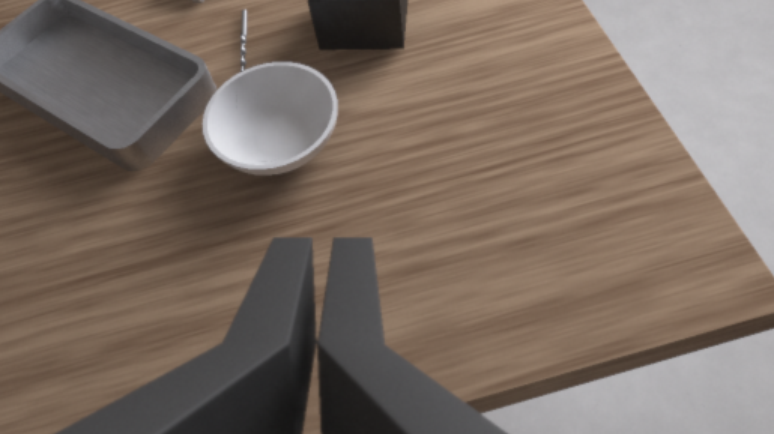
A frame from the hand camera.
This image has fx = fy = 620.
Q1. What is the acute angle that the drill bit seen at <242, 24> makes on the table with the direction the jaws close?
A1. about 84 degrees

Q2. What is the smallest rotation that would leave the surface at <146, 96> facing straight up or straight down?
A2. about 0 degrees

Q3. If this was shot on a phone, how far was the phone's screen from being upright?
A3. about 60 degrees

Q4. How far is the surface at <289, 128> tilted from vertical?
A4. about 90 degrees

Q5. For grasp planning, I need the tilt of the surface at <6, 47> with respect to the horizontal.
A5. about 90 degrees

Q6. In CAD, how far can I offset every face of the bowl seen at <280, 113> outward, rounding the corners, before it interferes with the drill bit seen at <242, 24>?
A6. about 34 mm

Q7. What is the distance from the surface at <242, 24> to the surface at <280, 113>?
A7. about 99 mm

